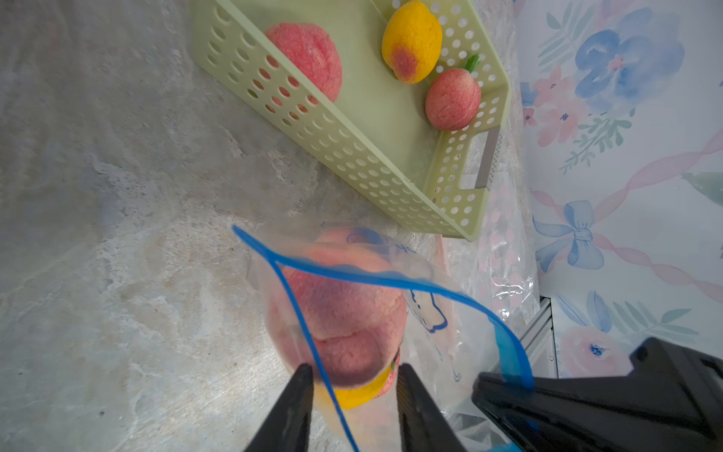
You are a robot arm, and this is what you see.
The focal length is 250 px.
How far in front of the tool tip does the fuzzy round pink peach at <302, 41> sit along the tool axis, ignoring sideways offset (cm)?
14.5 cm

how much distance between gripper fingers and the pink fruit at <455, 93>
Use cm.
31.2 cm

Where does the fuzzy round pink peach at <302, 41> sit laterally compared with the fingertips (cm)?
Left: 3.6 cm

